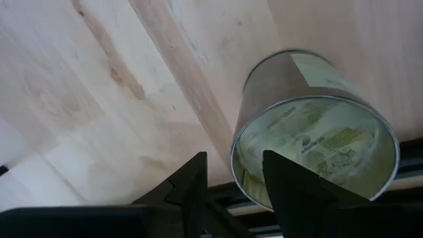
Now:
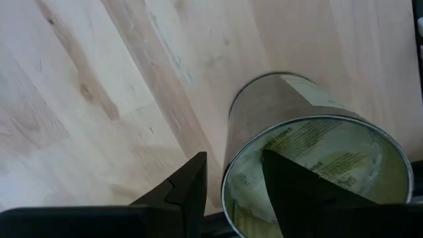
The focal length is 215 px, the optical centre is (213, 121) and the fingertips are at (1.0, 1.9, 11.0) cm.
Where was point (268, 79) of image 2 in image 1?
[279, 58]
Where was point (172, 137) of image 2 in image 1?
[192, 113]
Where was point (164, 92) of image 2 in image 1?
[183, 72]
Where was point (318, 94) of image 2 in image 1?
[321, 73]
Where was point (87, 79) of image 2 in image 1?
[117, 64]
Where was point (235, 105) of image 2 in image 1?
[249, 82]
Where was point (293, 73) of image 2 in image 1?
[305, 51]
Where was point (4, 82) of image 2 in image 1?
[49, 69]
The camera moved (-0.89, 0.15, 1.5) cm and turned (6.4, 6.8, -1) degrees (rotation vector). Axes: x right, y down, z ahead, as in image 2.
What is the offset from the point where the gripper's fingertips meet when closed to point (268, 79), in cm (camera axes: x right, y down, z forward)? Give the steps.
In image 1: (279, 58)
Lens distortion: small
Without the rotation = (279, 58) rotated by (-6.4, -6.8, 1) degrees = (251, 86)
Disparity in x = 251 - 268 = -17 px
Pixels from centre = 251 - 213 = 38 px
Depth = (focal length * move right - pixels from centre * move ahead) / disparity = (215 * (-0.89) - 38 * 1.5) / (-17) = (-191.35 - 57) / (-17) = -248.35 / (-17) = 14.6 cm
Right of the camera = (x - centre x) * depth / focal length = (268 - 213) * 14.6 / 215 = 3.7 cm
Down from the camera = (y - centre y) * depth / focal length = (79 - 121) * 14.6 / 215 = -2.9 cm
Offset = (right, down, depth) - fingertips = (3.7, -2.9, 14.6) - (1.0, 1.9, 11.0) = (2.7, -4.8, 3.6) cm
Would closing now pinch that exact spot? no
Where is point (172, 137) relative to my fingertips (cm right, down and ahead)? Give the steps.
In image 1: (192, 113)
Lens distortion: small
Without the rotation = (192, 113) rotated by (-6.4, -6.8, 1) degrees = (166, 137)
Disparity in x = 166 - 172 = -6 px, too small to triangulate
Depth by eye ≈ 19.5 cm
Right of the camera = (x - centre x) * depth / focal length = (172 - 213) * 19.5 / 215 = -3.7 cm
Down from the camera = (y - centre y) * depth / focal length = (137 - 121) * 19.5 / 215 = 1.5 cm
Offset = (right, down, depth) - fingertips = (-3.7, 1.5, 19.5) - (1.0, 1.9, 11.0) = (-4.7, -0.4, 8.5) cm
Would closing now pinch that exact spot? no
